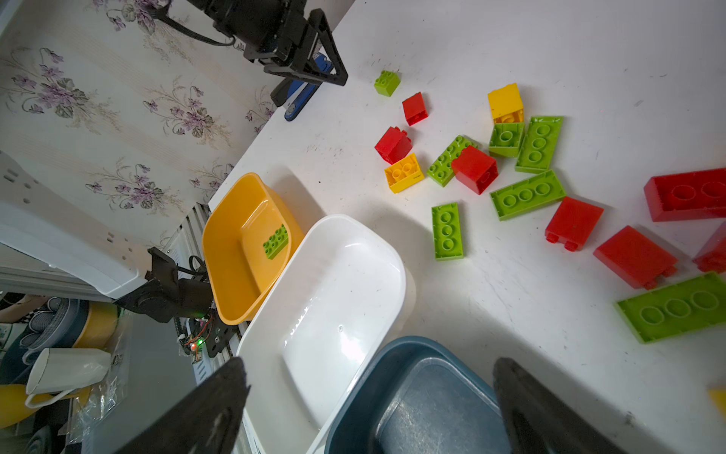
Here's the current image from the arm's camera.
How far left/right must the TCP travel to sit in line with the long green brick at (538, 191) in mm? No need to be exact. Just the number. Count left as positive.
-184
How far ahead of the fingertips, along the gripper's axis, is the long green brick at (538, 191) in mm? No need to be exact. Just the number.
191
